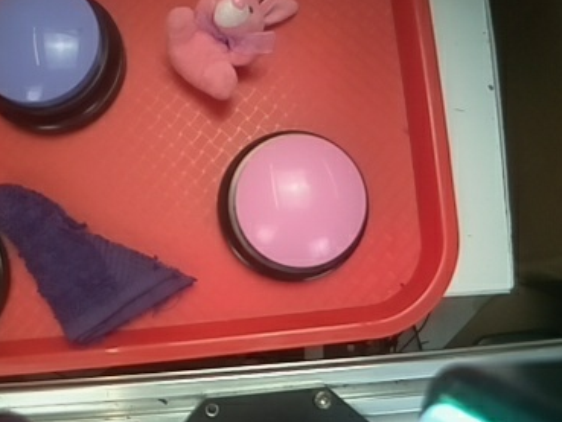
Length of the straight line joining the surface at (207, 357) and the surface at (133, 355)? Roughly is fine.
approximately 4 cm
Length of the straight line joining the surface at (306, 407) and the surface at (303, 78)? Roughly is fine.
approximately 19 cm
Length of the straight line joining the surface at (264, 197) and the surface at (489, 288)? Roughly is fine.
approximately 15 cm
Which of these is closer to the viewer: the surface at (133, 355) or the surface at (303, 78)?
the surface at (133, 355)
